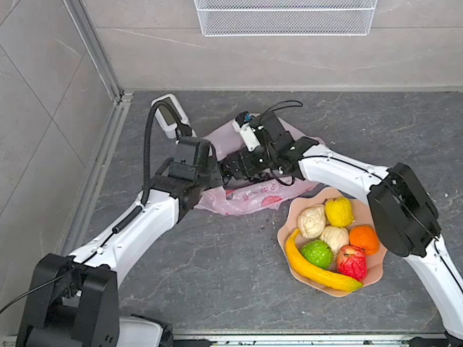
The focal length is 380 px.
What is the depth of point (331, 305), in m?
0.820
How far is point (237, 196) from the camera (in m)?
0.884
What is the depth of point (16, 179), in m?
0.811
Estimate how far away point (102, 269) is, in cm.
44.4
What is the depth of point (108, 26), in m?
1.085
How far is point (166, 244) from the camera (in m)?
0.905
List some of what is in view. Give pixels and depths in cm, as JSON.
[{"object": "white wire mesh basket", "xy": [224, 6], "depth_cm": 90.1}]
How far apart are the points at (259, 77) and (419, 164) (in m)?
0.558
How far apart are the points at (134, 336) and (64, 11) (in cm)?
82.7
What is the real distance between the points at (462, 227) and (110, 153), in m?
0.971
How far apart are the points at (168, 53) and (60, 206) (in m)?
0.516
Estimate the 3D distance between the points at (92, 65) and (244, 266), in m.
0.749
